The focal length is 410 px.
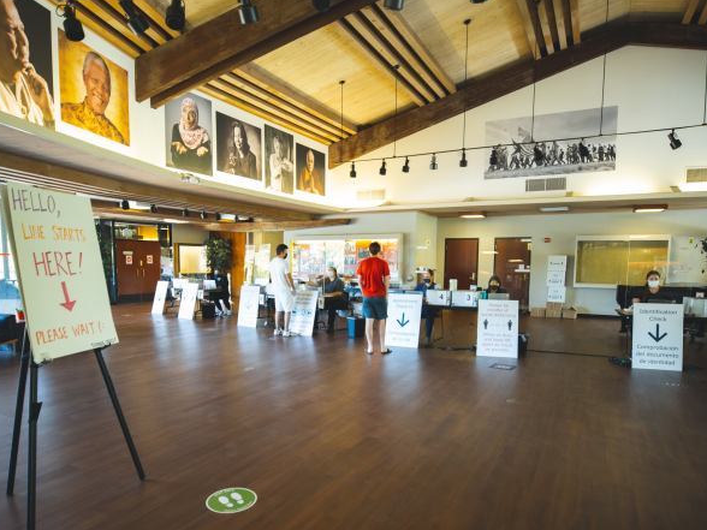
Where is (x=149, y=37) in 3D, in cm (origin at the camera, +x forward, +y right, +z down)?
(744, -340, -383)

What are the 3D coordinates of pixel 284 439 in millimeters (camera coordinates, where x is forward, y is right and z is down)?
(3303, -542, 1405)

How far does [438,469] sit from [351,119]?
10.8m

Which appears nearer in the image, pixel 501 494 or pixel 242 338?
pixel 501 494

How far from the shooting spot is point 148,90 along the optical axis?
25.2ft

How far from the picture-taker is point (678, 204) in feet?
31.0

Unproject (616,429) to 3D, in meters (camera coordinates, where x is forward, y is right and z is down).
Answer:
(3.31, 2.29, 1.43)

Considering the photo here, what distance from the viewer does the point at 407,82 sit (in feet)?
33.6

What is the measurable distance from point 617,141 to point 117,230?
15.4 meters

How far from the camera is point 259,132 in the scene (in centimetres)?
1058

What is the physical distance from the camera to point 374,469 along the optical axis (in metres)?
2.77

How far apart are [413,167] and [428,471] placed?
411 inches

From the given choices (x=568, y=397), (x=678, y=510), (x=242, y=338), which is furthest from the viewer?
(x=242, y=338)

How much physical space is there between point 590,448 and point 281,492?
2.32m

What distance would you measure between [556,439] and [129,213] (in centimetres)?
1255

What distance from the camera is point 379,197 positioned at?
12.6m

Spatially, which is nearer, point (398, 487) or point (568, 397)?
point (398, 487)

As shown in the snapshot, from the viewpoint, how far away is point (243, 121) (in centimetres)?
1013

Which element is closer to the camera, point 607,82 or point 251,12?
point 251,12

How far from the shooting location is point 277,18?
6552 millimetres

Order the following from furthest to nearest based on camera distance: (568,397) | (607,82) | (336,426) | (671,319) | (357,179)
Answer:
(357,179), (607,82), (671,319), (568,397), (336,426)

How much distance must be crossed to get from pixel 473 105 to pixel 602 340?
7.19m

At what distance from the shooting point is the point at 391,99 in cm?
1141
